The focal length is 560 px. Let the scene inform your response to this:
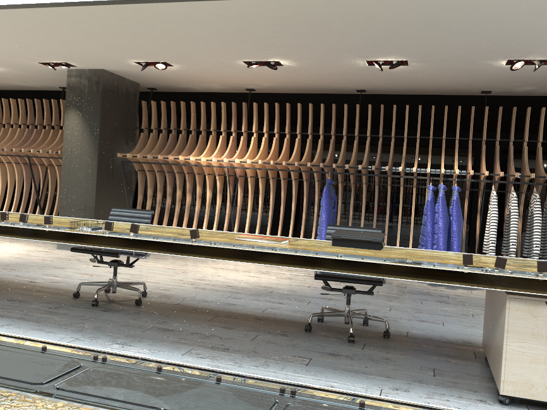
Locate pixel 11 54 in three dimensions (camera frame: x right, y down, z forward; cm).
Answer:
(-366, -210, 767)

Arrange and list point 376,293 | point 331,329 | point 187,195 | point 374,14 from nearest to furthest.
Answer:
point 331,329
point 374,14
point 376,293
point 187,195

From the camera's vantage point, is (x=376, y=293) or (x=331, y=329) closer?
(x=331, y=329)

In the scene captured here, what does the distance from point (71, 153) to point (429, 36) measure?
5518 millimetres

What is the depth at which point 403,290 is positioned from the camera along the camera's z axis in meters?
6.92

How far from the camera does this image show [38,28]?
20.4ft

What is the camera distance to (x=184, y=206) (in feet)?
55.1

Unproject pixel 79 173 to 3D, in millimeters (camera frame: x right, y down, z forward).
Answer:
(-2958, -481, 8428)

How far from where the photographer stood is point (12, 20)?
5.94m

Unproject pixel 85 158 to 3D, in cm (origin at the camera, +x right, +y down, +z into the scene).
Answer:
(-285, -71, 839)

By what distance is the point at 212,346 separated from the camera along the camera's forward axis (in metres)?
3.96

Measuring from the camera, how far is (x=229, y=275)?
7.19m

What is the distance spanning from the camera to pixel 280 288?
21.3ft

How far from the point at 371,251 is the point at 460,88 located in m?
5.16

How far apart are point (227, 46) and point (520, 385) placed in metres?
4.80

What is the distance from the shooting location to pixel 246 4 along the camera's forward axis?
16.4 feet

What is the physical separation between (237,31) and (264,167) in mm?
3400

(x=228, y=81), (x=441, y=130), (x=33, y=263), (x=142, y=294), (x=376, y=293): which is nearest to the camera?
(x=142, y=294)

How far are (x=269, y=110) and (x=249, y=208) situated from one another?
411 centimetres

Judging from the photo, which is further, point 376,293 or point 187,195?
point 187,195

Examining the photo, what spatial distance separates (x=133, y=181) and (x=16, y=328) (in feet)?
18.2

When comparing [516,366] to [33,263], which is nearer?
[516,366]

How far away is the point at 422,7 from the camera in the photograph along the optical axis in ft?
15.9
